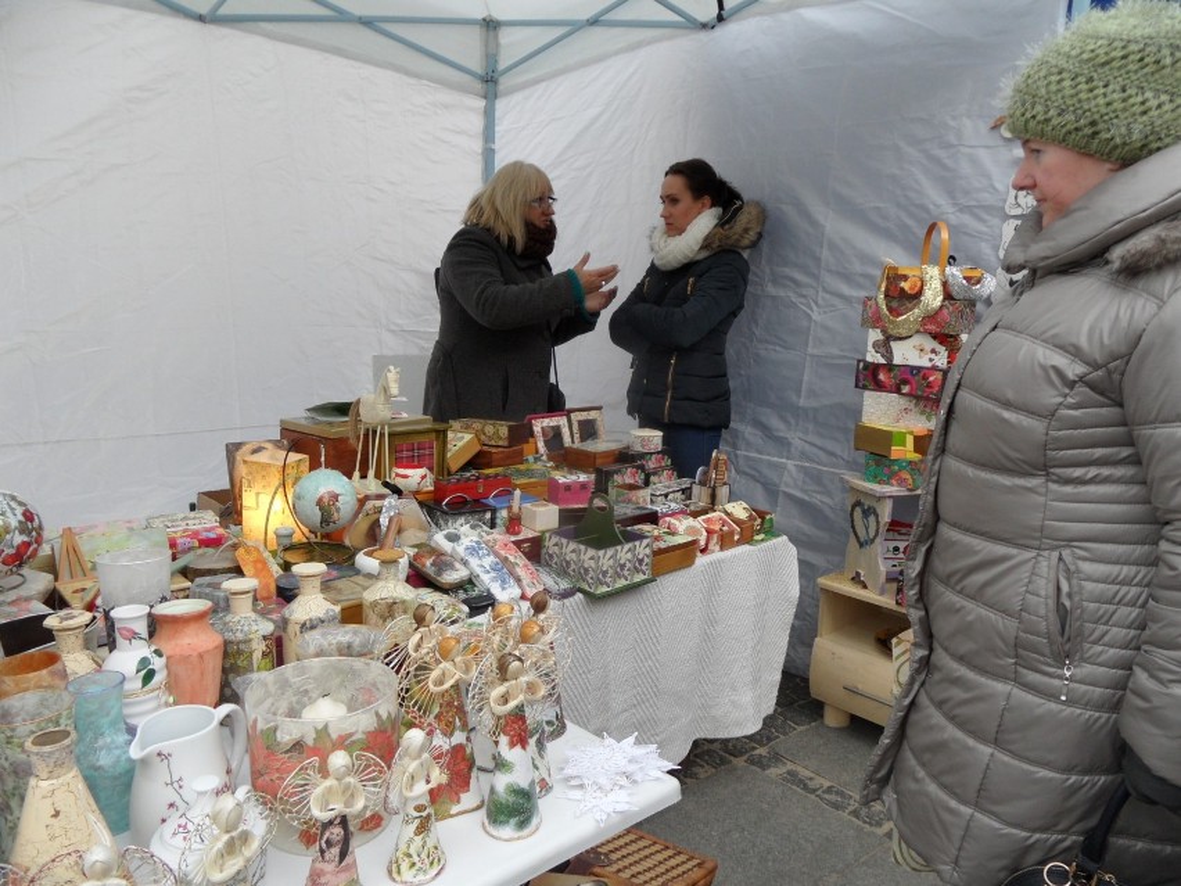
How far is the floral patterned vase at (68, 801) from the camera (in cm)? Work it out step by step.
Edge pixels: (36, 733), (36, 871)
Actual size ~ 13.5 cm
Size in the image = 871 - 733 = 138 px
Focal length ~ 820 px
Depth = focal length * actual size / size in the image = 820 * 13.5 / 138 = 80.2 cm
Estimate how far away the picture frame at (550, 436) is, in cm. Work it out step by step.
Edge pixels: (541, 414), (551, 459)
Actual size ~ 14.5 cm
Size in the image = sqrt((551 - 541)**2 + (459 - 414)**2) = 46 px
Depth = focal length * actual size / size in the image = 820 * 14.5 / 46 = 258.5 cm
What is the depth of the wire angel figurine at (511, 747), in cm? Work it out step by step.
Edge pixels: (510, 651), (510, 841)
Actual size ~ 24.2 cm
Size in the image = 841 - 651 = 190 px
Depth = focal length * actual size / size in the image = 820 * 24.2 / 190 = 104.4 cm
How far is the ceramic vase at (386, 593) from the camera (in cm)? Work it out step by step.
Edge pixels: (383, 549), (383, 629)
Actual size ~ 13.6 cm
Size in the image = 629 - 549 = 80 px
Depth = focal length * actual size / size in the image = 820 * 13.6 / 80 = 139.4 cm
